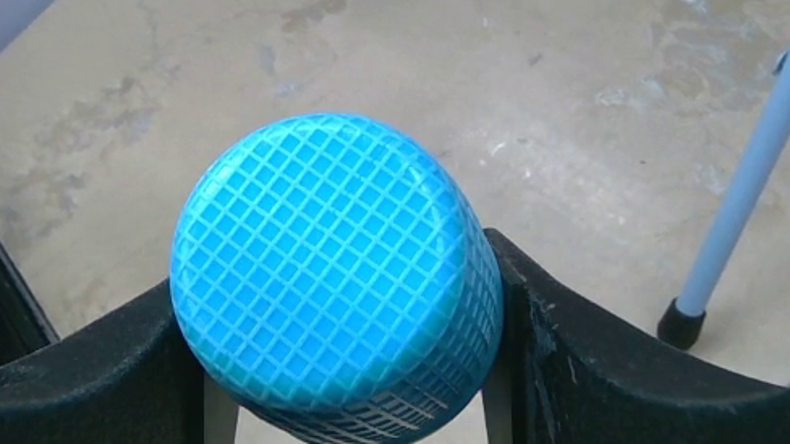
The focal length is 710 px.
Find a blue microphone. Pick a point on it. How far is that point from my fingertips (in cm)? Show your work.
Where the fingertips would meet: pixel (361, 238), depth ≈ 15.0 cm
Blue microphone: pixel (334, 268), depth ≈ 8.3 cm
Forward = object depth − fingertip depth = 8.3 − 15.0 = -6.7 cm
Right of the fingertips ≈ -0.3 cm
Down from the fingertips ≈ -0.3 cm
Straight-line distance = √(forward² + right² + down²) = √((-6.7)² + (-0.3)² + (-0.3)²) = 6.7 cm
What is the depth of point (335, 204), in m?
0.086
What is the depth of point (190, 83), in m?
0.590
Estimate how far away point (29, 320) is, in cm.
51.9
